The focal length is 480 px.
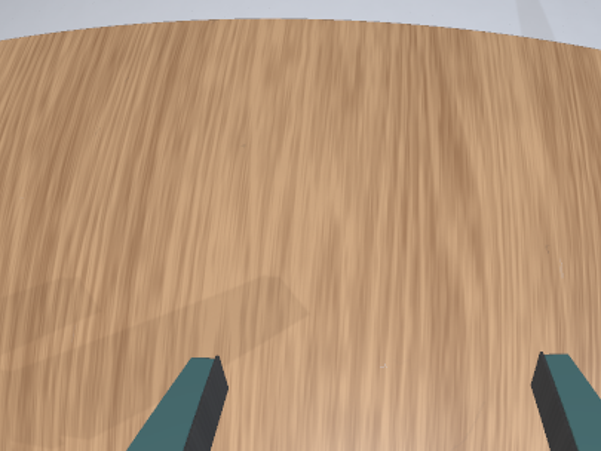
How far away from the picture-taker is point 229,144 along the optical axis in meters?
0.202

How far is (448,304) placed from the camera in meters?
0.175

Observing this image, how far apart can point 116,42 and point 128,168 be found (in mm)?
75

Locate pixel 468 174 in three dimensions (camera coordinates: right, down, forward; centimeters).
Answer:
(6.8, -2.1, 18.9)

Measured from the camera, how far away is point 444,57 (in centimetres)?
20.6

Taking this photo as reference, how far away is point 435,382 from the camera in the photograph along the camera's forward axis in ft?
0.548

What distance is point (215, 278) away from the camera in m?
0.186

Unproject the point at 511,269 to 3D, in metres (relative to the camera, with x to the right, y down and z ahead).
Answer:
(0.082, 0.017, 0.176)

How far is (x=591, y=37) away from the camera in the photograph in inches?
40.31

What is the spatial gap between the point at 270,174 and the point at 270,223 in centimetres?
2.1

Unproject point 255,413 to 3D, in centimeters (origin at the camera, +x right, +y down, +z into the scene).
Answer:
(-1.8, 6.9, 17.0)

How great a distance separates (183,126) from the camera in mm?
207

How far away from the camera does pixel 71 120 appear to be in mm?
215

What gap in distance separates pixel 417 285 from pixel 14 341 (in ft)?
0.573

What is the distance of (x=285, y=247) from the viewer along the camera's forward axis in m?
0.187
